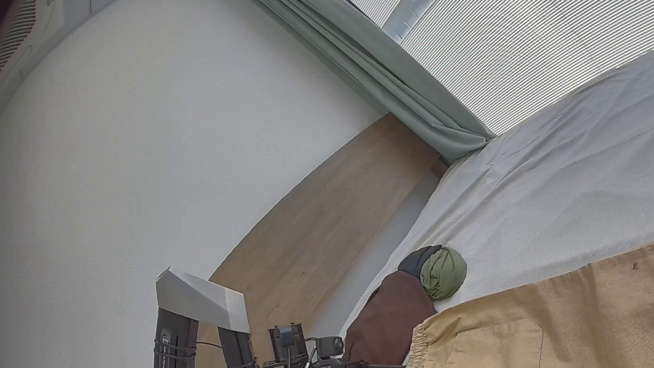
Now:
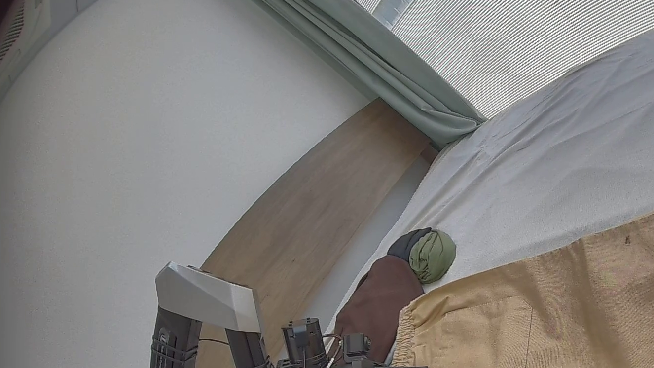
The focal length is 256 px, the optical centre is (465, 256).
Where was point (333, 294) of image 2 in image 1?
[343, 307]
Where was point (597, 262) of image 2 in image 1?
[605, 287]
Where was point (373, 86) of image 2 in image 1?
[383, 100]
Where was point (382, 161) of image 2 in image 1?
[393, 175]
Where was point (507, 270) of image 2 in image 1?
[518, 292]
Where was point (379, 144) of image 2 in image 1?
[389, 159]
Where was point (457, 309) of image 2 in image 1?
[470, 329]
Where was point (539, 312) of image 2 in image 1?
[550, 334]
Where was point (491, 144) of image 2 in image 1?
[500, 162]
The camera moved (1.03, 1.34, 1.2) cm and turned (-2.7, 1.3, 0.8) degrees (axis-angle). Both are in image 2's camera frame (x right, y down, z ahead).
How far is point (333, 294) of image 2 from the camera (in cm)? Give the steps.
Match in image 1: (343, 307)
Lens distortion: too large to triangulate
Depth by eye ≈ 91.5 cm
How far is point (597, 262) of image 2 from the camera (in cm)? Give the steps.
Match in image 1: (605, 287)
Lens distortion: too large to triangulate
Depth by eye ≈ 24.7 cm
